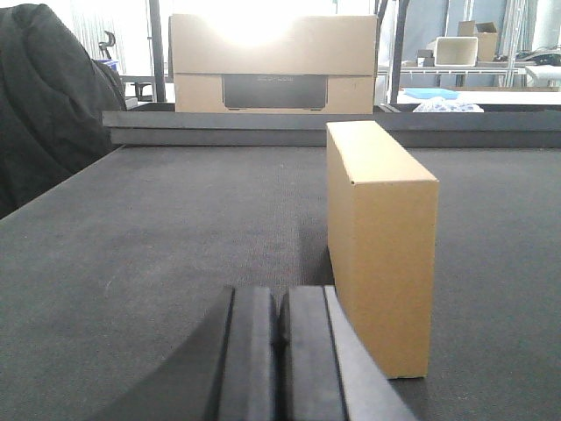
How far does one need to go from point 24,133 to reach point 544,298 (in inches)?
44.62

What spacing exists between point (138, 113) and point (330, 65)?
45.3 centimetres

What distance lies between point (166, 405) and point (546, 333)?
396mm

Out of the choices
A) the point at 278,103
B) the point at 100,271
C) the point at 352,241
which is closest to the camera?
the point at 352,241

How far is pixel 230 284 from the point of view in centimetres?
43.7

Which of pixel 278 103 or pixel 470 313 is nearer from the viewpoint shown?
pixel 470 313

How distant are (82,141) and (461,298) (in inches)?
38.97

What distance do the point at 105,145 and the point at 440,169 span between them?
2.689 feet

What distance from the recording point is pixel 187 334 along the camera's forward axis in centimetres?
36.3

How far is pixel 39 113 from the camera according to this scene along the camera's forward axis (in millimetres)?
1089

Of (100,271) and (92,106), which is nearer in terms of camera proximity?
(100,271)

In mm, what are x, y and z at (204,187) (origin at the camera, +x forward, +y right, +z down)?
(738, -116, -7)

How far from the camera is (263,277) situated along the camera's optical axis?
1.478 ft

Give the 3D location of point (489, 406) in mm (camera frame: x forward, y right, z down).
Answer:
(294, 146, 145)

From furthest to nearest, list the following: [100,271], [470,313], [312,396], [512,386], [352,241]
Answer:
[100,271] > [470,313] > [512,386] > [352,241] > [312,396]

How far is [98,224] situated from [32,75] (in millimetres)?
687

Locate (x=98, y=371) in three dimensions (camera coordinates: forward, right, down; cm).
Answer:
(32.3, -12.9, 13.3)

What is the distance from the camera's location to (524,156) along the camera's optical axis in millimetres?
937

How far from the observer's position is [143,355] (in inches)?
13.34

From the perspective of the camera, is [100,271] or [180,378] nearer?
[180,378]

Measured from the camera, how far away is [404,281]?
0.945 feet

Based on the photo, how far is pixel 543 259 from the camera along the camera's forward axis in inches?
19.46

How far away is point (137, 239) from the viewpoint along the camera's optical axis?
53.9 cm
